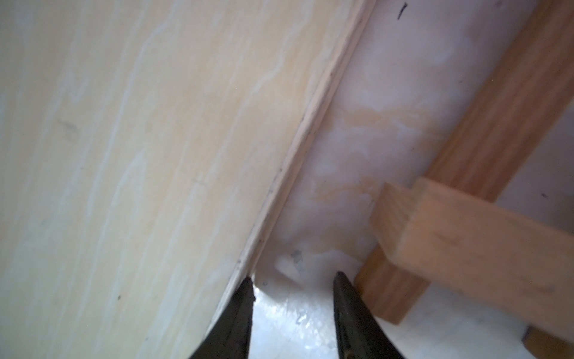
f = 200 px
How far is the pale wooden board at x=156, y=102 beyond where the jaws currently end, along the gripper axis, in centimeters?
3.8 centimeters
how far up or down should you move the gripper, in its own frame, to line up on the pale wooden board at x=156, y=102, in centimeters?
up 7.4 centimeters
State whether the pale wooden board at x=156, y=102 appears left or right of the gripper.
left
